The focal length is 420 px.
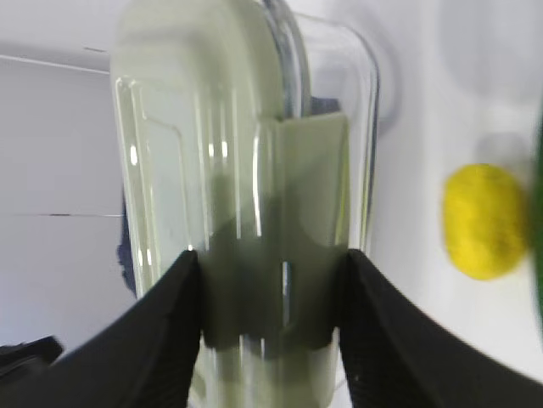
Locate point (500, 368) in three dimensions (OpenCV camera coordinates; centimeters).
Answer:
(3.5, 2.8, 6.6)

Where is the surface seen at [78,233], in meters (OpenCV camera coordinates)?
(-0.446, 0.102, 0.960)

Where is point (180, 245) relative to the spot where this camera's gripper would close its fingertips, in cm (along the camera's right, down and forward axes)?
(-2.7, -0.9, 0.4)

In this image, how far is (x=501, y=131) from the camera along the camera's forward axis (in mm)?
285

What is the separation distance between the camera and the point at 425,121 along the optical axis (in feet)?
1.140

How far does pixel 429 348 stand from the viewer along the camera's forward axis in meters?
0.071

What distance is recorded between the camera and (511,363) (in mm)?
273

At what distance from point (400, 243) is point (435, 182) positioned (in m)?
0.066

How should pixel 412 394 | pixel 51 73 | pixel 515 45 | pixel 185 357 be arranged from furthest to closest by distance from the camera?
pixel 51 73, pixel 515 45, pixel 185 357, pixel 412 394

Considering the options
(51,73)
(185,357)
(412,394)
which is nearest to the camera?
(412,394)

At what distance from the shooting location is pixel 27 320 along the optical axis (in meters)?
0.892

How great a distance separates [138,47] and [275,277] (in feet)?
0.261

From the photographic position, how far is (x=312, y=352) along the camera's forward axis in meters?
0.106

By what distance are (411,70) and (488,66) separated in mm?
76

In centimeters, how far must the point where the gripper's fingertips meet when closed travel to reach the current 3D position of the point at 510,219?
18.6

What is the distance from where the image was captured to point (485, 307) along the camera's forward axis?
292mm

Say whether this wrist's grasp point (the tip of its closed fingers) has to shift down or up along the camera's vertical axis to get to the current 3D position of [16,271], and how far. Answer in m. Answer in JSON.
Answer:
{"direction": "down", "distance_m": 0.151}

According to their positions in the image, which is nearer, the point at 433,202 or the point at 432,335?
the point at 432,335

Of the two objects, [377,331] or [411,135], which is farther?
[411,135]

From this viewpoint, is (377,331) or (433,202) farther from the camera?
(433,202)

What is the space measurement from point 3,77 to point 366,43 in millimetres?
875

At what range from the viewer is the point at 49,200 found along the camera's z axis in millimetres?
945

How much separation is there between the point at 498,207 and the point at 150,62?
215 mm

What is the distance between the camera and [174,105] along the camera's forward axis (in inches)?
4.26

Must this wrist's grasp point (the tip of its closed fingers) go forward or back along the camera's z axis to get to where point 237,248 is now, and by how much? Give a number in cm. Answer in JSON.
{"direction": "back", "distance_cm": 2.4}

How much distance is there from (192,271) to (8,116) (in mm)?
1024

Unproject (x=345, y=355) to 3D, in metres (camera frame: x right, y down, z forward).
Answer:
(0.018, 0.042, 0.105)
